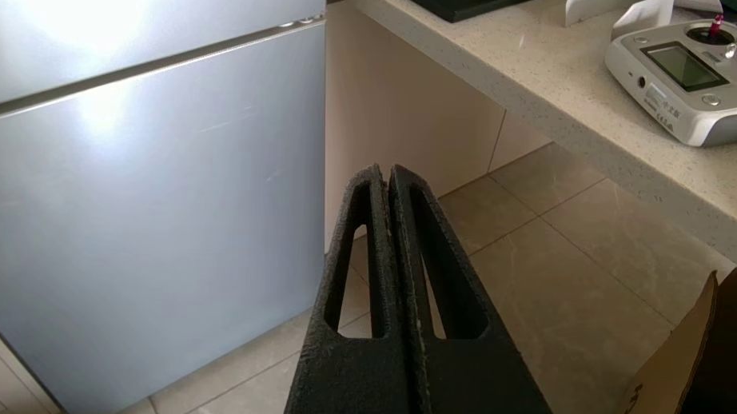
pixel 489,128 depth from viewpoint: 146.6 cm
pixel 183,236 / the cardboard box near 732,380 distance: 108.7 cm
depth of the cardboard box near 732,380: 104.6 cm
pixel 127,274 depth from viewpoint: 87.5 cm
